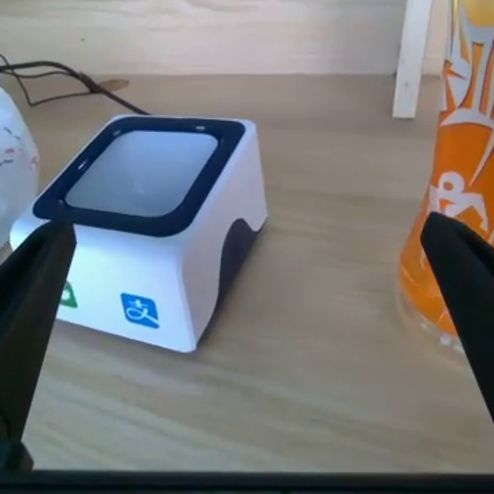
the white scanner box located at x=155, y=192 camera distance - 0.230 meters
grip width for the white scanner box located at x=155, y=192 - 0.109 meters
